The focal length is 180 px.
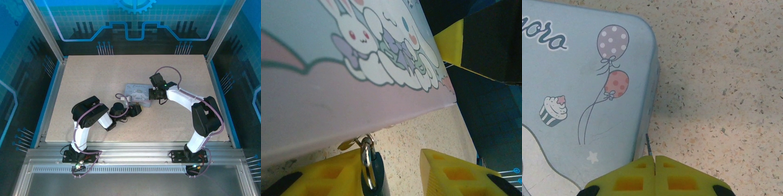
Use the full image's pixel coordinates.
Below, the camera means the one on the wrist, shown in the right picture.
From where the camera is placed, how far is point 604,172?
0.090 metres

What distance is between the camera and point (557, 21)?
9.2cm

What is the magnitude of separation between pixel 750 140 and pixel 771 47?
7.8 cm

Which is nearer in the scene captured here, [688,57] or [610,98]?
[610,98]

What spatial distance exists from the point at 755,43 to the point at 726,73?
34 millimetres

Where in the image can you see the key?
(648, 145)

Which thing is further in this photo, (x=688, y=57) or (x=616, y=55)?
(x=688, y=57)

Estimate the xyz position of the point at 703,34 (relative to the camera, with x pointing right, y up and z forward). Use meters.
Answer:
(0.043, 0.054, 0.156)

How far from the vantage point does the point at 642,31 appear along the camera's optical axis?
92 mm

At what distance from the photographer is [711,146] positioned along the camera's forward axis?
155 mm

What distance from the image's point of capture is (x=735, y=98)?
0.153 meters

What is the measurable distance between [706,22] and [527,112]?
0.478ft

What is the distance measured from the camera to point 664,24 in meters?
0.159

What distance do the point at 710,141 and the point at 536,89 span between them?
0.131 metres

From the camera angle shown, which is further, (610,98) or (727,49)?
(727,49)

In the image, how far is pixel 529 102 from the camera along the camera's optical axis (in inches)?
3.72

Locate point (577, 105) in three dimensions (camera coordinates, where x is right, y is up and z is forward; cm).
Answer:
(-3.9, -0.4, 9.4)

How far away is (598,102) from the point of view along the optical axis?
0.094m
